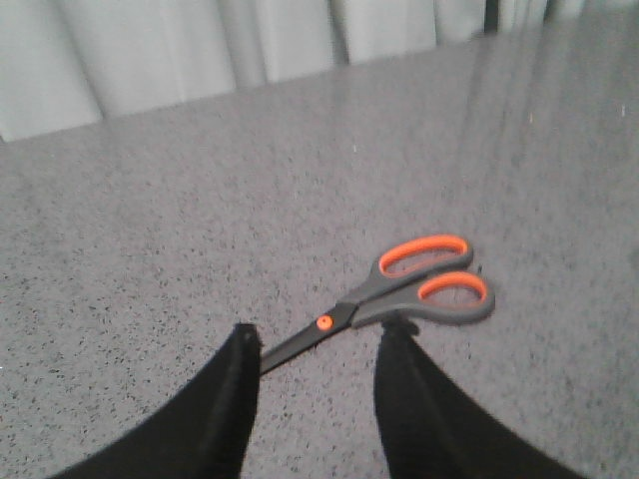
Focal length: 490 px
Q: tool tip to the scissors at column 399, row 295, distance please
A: 215 mm
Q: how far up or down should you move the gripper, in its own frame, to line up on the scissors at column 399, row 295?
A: 89 mm down
